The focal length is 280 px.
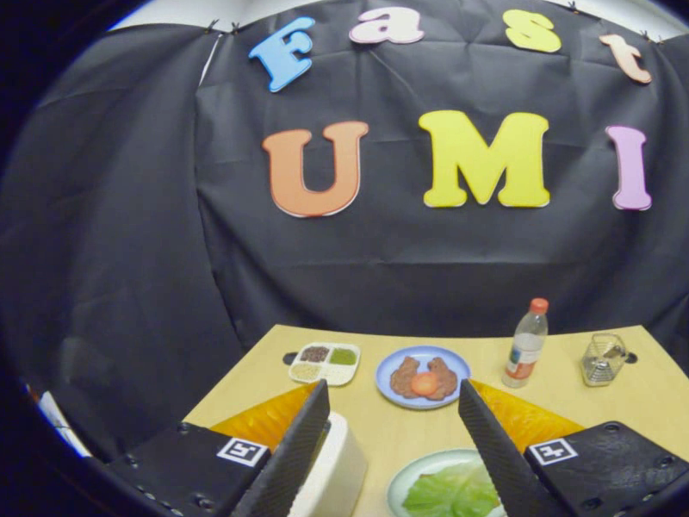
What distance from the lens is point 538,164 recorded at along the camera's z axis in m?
0.566

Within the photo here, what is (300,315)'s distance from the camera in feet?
2.974

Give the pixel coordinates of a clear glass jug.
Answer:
[602,359]

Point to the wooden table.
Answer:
[649,397]

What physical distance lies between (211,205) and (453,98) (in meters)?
0.807

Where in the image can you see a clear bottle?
[527, 342]

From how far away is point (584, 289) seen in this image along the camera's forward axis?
0.609m

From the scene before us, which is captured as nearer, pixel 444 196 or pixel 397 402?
pixel 397 402

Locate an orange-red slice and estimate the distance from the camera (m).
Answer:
(425, 383), 0.484 m

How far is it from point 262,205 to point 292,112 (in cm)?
33.9

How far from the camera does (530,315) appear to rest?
1.306ft

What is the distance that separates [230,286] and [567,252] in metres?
1.087

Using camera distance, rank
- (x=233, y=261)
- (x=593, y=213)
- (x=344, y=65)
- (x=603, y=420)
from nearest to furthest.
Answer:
1. (x=603, y=420)
2. (x=593, y=213)
3. (x=344, y=65)
4. (x=233, y=261)

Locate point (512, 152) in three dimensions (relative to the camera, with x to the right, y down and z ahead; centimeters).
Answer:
(42.7, -33.0, 58.3)

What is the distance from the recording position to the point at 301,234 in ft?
2.685

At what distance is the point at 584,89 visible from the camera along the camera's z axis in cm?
41.2

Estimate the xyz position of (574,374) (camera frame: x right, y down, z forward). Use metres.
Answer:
(0.494, 0.303, 0.403)

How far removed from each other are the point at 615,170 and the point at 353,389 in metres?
0.973

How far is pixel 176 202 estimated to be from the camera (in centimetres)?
74.9

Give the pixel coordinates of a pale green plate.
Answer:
[404,482]

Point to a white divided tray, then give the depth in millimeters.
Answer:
(325, 363), 603 millimeters

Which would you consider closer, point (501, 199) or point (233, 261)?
point (501, 199)

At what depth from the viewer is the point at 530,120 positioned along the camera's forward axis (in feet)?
1.740
